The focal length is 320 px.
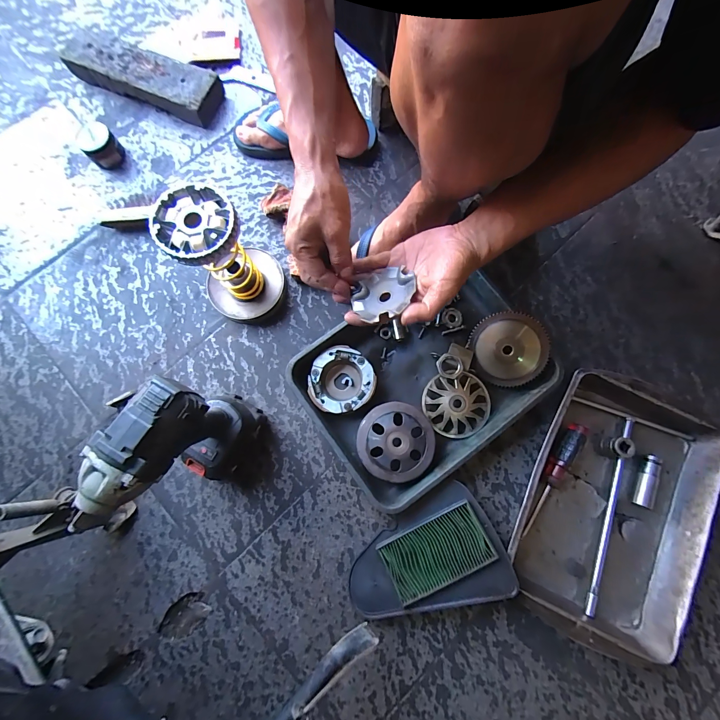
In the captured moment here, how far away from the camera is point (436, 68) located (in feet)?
0.596

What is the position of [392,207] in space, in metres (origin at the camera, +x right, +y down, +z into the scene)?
(0.061, -0.282, 0.599)

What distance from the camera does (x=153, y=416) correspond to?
28.3 cm

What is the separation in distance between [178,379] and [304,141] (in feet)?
1.341

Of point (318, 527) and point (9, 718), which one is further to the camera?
point (318, 527)

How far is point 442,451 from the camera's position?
508 millimetres

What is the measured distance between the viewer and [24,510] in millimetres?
366

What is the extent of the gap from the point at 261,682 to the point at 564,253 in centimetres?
82.8

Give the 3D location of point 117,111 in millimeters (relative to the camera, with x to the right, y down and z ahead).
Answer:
(-474, -487, 636)

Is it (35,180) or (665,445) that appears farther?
(35,180)

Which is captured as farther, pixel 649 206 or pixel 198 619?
pixel 649 206

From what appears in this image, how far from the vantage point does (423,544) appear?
1.503ft

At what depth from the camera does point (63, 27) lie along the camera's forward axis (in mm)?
669

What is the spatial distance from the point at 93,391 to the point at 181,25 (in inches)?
30.00

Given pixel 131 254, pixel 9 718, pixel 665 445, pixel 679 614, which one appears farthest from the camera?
pixel 131 254

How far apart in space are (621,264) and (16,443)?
106.0 centimetres

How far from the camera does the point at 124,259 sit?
1.889 ft

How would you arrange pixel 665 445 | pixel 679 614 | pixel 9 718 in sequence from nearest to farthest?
pixel 9 718 < pixel 679 614 < pixel 665 445

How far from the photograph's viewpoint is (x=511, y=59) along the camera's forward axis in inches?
6.66

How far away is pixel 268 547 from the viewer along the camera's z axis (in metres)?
0.487

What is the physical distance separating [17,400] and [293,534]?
19.69 inches

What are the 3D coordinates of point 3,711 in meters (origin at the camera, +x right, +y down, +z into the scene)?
(-0.197, 0.194, 0.179)

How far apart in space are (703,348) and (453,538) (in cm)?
53.3
